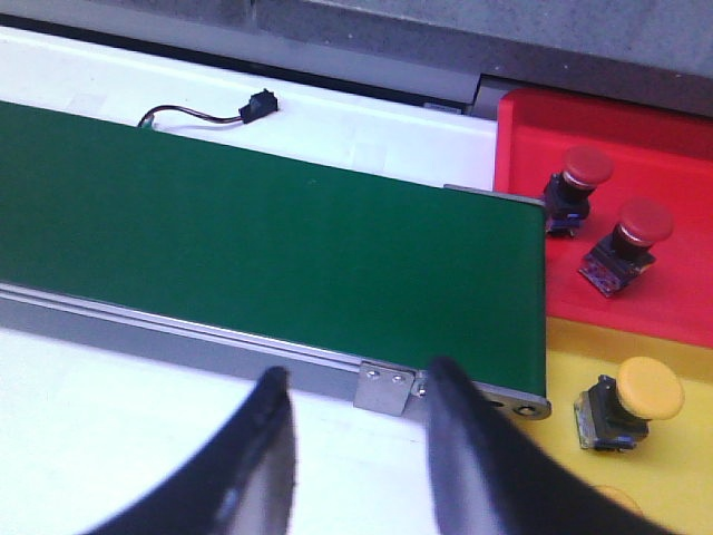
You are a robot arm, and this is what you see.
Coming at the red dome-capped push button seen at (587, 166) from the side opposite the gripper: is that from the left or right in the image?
right
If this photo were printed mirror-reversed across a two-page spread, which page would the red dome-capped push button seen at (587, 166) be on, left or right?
left
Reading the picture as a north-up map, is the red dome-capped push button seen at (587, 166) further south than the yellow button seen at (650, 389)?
no
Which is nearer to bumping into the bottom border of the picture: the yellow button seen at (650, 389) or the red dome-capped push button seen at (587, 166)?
the yellow button
